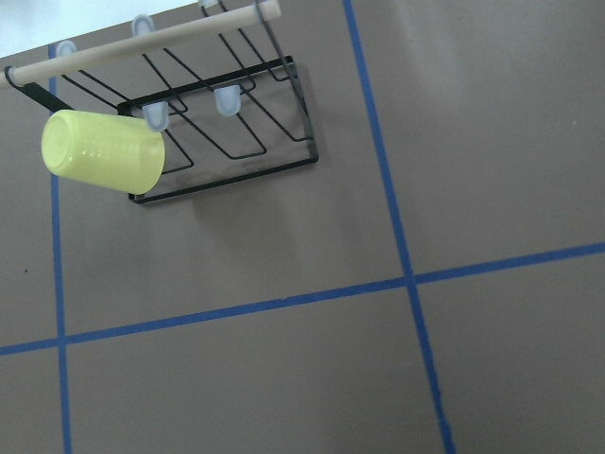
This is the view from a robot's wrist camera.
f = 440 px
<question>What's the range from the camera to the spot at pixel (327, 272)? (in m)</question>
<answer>It's about 0.47 m away.</answer>
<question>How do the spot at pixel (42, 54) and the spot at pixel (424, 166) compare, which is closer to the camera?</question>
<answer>Looks like the spot at pixel (424, 166).</answer>
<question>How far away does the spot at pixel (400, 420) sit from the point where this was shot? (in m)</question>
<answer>Somewhere near 0.44 m.</answer>
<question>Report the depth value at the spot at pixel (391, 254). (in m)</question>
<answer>Close to 0.46 m.</answer>
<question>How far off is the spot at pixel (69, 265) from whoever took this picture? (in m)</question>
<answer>Maybe 0.52 m.</answer>
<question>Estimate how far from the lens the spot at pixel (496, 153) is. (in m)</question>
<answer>Roughly 0.46 m from the viewpoint.</answer>
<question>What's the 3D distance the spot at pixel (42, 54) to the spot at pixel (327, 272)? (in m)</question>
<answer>Straight line: 0.47 m.</answer>
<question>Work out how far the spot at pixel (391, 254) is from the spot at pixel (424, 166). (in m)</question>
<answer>Straight line: 0.10 m.</answer>
